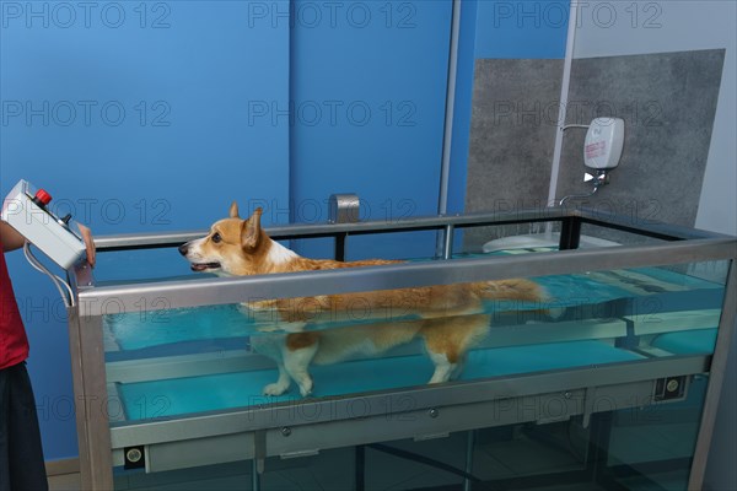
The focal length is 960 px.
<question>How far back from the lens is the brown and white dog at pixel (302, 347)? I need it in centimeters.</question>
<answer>I'd say 226.0 cm.</answer>
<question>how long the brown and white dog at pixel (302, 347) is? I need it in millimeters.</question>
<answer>It comes to about 896 mm.</answer>
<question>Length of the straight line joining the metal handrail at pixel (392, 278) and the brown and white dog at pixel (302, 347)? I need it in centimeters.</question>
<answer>Straight line: 27.2 cm.</answer>
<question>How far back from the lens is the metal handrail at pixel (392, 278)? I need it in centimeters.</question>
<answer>The camera is 221.7 cm from the metal handrail at pixel (392, 278).</answer>
